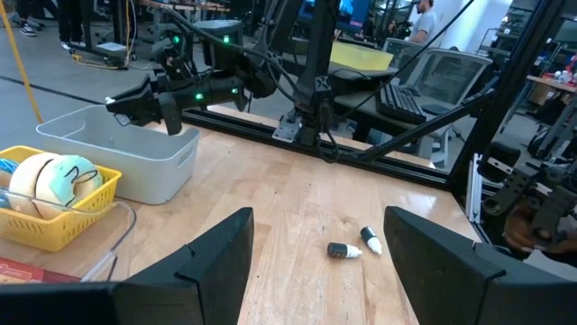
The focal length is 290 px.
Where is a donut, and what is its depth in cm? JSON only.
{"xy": [70, 177], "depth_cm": 33.0}
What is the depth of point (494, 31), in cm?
400.3
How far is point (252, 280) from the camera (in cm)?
35.4
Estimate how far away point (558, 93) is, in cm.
366.8
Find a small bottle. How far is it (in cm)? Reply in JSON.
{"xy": [339, 251], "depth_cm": 41.0}
